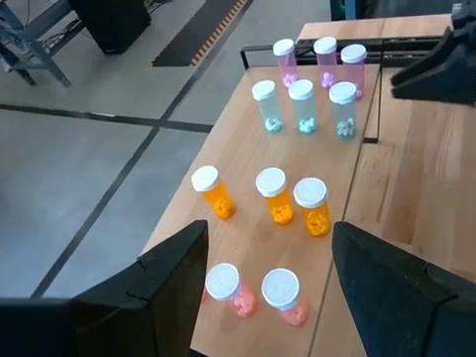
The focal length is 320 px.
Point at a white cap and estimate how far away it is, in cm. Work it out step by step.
Pixel: (281, 284)
Opposite edges: (280, 268), (280, 309)
Size in pixels = 309 - 268 = 41 px
Actual size ≈ 2.8 cm
Distance from the camera = focal length * actual size / size in pixels = 320 * 2.8 / 41 = 21.9 cm
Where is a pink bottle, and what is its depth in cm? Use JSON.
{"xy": [354, 53], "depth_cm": 35.8}
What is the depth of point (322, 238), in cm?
30.0
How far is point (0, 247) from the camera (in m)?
1.965
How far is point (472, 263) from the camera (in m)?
0.384
